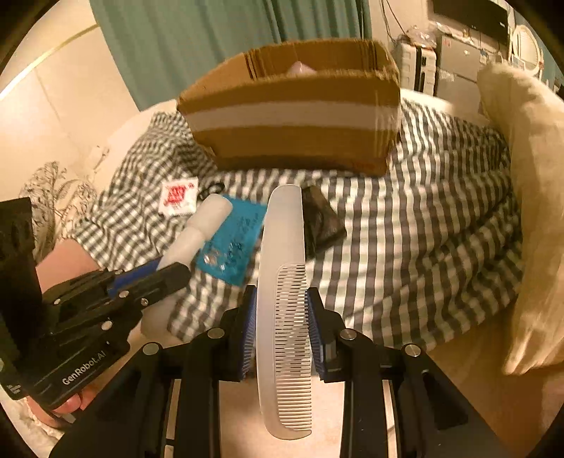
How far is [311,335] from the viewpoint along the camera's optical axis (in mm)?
96

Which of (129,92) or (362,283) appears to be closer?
(362,283)

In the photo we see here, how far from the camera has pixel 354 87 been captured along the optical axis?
16.2 centimetres

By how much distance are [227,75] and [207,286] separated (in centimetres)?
33.8

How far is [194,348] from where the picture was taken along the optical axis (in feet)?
0.232

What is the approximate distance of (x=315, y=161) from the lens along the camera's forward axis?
270mm

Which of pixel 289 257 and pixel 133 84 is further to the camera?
pixel 133 84

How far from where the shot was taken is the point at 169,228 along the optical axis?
28.4cm

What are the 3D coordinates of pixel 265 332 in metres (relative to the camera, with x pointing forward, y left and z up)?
(0.107, 0.005, -0.048)

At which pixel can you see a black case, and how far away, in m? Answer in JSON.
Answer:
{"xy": [322, 220], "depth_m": 0.229}

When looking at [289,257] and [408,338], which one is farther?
[408,338]

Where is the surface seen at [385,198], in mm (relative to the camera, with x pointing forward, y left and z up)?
(227, -128, 49)

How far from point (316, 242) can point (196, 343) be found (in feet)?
0.557

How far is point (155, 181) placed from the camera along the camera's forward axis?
32.0 centimetres

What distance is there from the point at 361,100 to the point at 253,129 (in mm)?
130

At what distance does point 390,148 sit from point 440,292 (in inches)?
6.60

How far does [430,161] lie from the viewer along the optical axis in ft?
0.797

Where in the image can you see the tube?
[207,220]

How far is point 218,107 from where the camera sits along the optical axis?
218 millimetres

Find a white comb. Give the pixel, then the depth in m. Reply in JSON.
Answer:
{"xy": [284, 267], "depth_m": 0.124}
